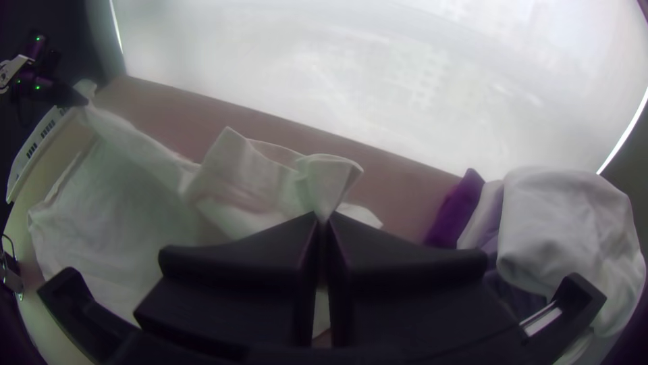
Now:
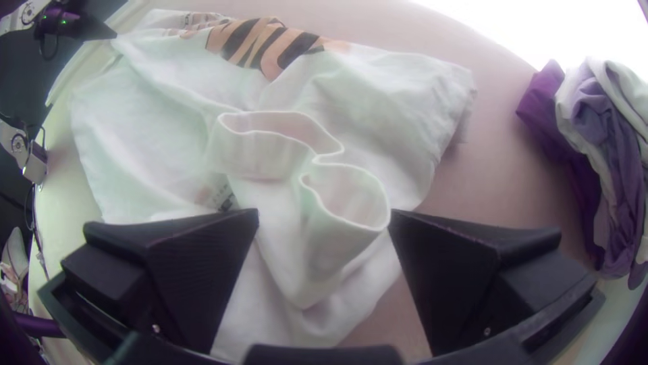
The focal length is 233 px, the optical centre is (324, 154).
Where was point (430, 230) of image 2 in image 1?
on the gripper
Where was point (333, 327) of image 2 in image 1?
out of view
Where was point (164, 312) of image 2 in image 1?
on the gripper
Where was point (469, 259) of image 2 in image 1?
on the gripper
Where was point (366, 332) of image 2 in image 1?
out of view
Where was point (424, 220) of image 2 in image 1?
on the gripper
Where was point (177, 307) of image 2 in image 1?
on the gripper
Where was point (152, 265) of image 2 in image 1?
on the gripper
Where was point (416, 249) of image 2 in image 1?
on the gripper
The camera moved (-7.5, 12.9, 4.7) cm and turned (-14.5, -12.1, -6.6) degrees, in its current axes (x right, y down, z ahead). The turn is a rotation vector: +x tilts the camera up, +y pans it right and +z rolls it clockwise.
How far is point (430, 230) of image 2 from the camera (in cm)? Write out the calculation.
Same point in image 1: it moves with the camera, so can't triangulate
Depth ≈ 7.3 cm
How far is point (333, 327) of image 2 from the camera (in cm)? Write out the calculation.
Same point in image 1: out of view, so can't triangulate
Depth ≈ 11.2 cm
